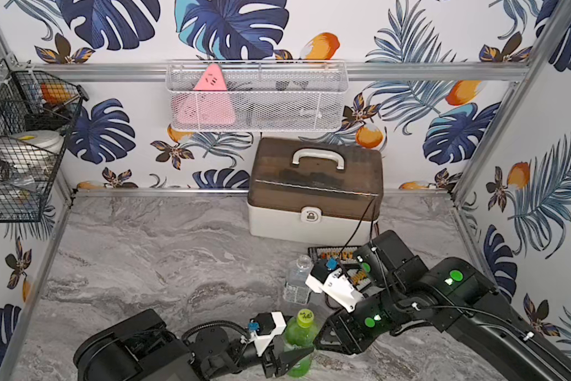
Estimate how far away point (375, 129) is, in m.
1.103
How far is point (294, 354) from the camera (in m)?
0.757
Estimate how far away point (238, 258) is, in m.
1.092
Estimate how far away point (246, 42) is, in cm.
91.7
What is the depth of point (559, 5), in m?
0.841
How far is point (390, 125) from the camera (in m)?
1.094
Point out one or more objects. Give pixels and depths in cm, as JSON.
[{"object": "pink triangle card", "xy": [210, 103], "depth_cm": 92.0}, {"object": "black wire basket", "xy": [2, 161], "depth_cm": 84.1}, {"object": "brown lid storage box", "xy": [298, 191], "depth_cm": 96.8}]
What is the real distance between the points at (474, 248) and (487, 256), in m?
0.038
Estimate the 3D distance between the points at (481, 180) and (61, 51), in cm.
115.1
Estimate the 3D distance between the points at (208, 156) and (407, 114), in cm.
54.7
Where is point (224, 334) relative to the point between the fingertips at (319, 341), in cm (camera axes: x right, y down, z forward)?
-16.3, -0.9, 0.5
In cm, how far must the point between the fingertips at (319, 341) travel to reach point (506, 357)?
29.8
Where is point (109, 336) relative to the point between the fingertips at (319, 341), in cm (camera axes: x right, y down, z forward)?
-30.5, -4.9, -17.1
